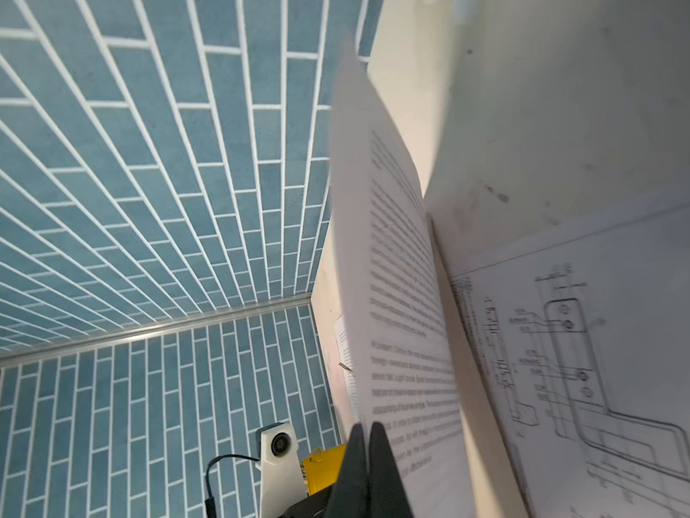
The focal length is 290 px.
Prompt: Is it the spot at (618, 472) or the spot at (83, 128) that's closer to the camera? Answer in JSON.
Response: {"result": "spot at (618, 472)"}

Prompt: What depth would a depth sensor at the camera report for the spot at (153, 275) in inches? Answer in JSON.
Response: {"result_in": 26.4}

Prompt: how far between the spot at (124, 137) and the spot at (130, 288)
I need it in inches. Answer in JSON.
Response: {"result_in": 17.2}

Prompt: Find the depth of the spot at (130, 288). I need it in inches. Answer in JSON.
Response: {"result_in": 27.3}

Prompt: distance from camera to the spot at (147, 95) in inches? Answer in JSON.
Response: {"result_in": 13.3}

